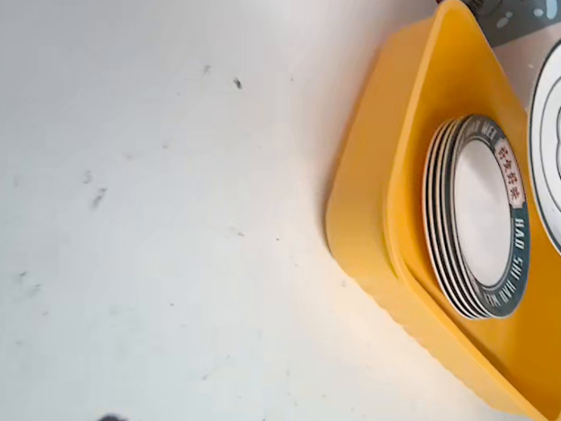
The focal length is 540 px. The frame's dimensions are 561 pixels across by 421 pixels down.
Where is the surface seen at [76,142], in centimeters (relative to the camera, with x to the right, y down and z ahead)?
(-9.3, -3.2, 27.8)

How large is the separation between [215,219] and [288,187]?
6.3 centimetres

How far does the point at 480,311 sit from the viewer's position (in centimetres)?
47.2

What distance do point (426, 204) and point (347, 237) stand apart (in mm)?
113

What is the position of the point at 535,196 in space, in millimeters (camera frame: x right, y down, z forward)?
(183, -8, 366)

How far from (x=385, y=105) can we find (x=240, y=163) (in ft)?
0.384

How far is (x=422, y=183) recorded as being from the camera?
452 millimetres

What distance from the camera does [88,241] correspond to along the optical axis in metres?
0.280

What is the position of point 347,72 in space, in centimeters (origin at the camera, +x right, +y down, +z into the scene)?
(5.5, -10.5, 42.7)

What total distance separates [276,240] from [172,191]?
8.0 centimetres

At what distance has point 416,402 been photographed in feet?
1.523

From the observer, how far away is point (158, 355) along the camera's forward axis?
0.994 feet

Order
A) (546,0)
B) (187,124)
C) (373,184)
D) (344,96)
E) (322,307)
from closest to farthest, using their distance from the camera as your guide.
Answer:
(187,124), (373,184), (322,307), (344,96), (546,0)

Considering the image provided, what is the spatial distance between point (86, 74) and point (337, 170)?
0.182m

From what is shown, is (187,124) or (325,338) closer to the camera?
(187,124)

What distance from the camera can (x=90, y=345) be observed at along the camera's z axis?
0.280 m

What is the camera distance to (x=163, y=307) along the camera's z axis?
307 millimetres

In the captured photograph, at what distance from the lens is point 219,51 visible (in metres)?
0.339

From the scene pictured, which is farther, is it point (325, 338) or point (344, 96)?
point (344, 96)

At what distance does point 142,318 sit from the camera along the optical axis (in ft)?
0.977

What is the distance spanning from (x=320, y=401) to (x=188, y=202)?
6.32 inches

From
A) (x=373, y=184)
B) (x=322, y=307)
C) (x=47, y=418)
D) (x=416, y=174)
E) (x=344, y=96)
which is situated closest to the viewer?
(x=47, y=418)

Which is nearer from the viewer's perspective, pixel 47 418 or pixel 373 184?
pixel 47 418
